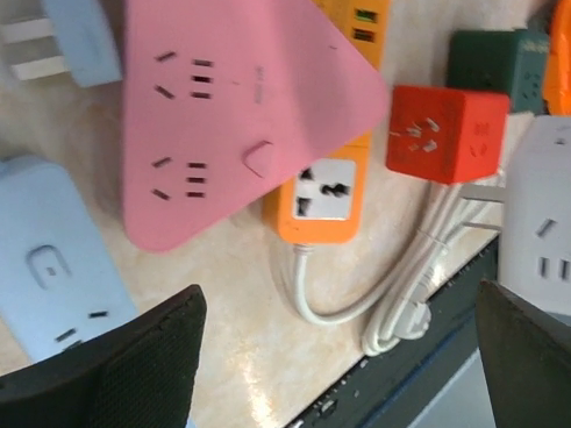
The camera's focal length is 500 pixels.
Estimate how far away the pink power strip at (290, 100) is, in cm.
21.8
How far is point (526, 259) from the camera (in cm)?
16.3
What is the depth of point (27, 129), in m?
0.20
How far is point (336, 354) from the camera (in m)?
0.38
